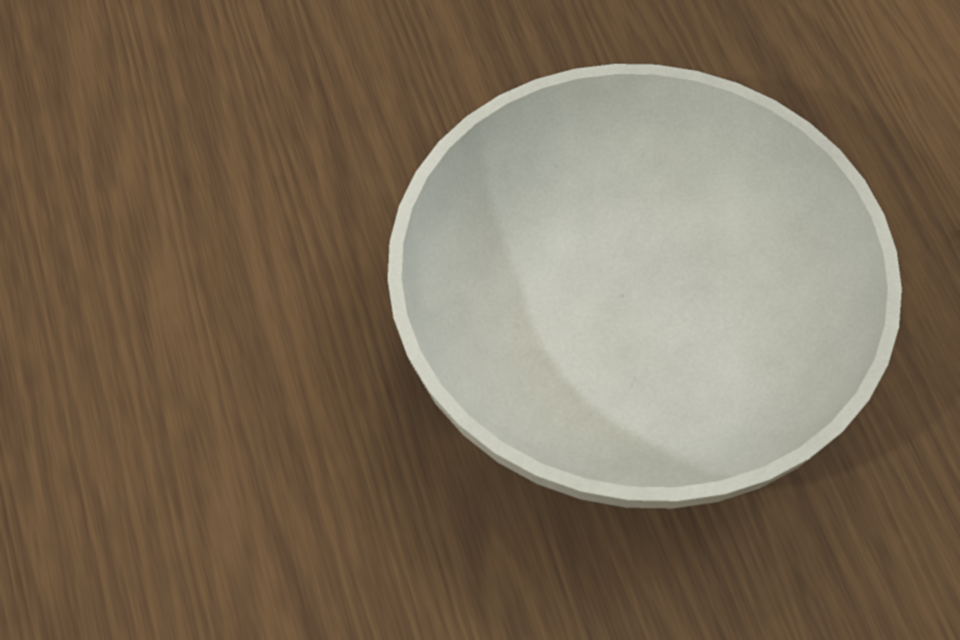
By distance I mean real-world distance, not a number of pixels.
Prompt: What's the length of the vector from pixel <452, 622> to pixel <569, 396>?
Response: ~6.0 cm.

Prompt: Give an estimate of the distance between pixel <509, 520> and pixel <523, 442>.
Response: ~1.9 cm.

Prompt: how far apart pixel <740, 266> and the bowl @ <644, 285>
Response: ~2.4 cm.

